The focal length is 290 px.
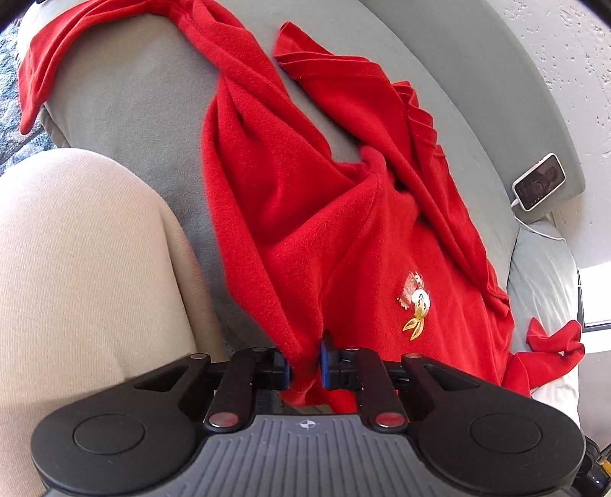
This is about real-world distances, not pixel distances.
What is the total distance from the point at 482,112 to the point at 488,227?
0.954 feet

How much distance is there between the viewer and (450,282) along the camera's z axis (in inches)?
9.53

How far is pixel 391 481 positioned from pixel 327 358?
0.067 metres

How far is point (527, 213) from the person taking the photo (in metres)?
0.524

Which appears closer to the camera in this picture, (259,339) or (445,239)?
(259,339)

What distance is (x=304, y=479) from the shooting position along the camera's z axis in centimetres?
4.2

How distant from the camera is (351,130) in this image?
21.5cm

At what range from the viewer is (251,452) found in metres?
0.048

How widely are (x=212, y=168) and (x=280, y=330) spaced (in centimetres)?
8.2

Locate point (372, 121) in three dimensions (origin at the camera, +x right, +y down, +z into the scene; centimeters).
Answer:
(5.2, -12.3, 21.0)

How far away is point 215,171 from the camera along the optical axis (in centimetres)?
12.5

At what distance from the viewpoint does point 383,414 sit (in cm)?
6.0

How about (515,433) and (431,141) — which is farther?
(431,141)

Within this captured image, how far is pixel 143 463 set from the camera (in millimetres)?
39

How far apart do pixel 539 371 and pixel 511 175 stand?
435 millimetres

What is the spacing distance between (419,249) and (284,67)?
188mm

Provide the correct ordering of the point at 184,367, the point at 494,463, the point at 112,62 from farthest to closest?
1. the point at 112,62
2. the point at 184,367
3. the point at 494,463

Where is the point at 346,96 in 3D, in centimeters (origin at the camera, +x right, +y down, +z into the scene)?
(3.1, -14.4, 20.4)

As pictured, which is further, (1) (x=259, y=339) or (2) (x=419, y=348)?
(2) (x=419, y=348)

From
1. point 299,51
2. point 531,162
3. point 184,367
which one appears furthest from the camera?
point 531,162

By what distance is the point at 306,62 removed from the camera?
0.596ft

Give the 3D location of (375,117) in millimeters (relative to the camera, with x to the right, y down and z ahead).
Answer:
(56, -129, 213)

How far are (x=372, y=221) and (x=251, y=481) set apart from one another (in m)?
0.143
